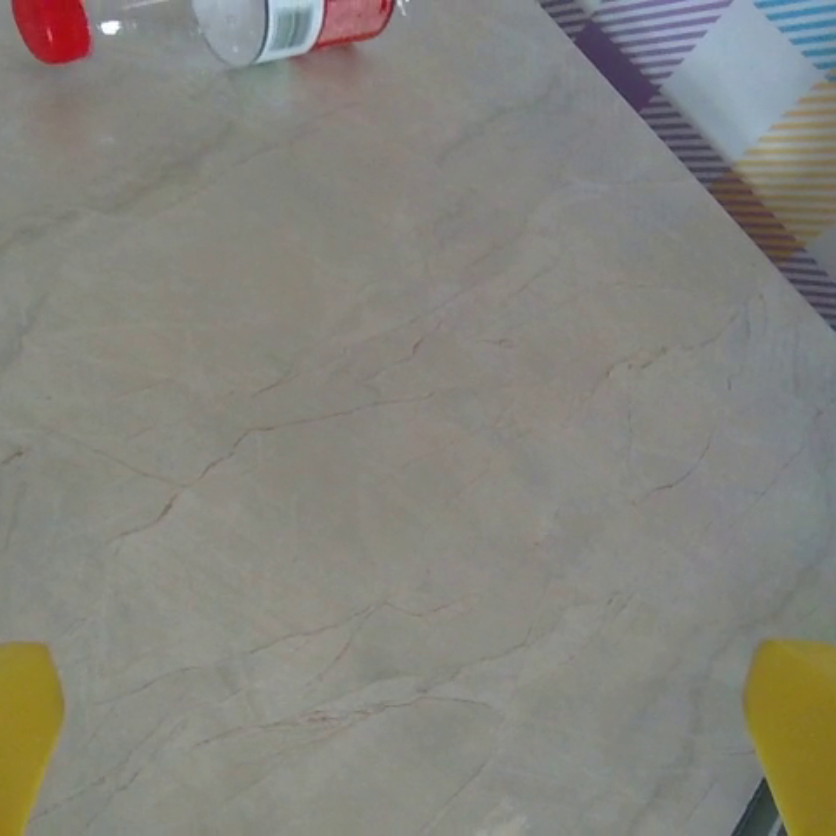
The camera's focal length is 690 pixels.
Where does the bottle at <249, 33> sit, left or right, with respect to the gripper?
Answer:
left
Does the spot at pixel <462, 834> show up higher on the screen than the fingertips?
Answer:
no
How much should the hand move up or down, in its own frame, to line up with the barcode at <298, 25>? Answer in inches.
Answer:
up 4 inches
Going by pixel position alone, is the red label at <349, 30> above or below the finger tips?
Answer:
above
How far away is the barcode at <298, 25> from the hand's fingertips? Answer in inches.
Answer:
14 inches
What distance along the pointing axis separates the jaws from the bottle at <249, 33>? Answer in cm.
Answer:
35 centimetres
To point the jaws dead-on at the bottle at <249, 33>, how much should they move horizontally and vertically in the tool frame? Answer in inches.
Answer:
left 3 inches; up 4 inches
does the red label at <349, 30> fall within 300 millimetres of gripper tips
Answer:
no
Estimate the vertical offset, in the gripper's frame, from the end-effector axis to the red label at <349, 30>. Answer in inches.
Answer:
up 4 inches
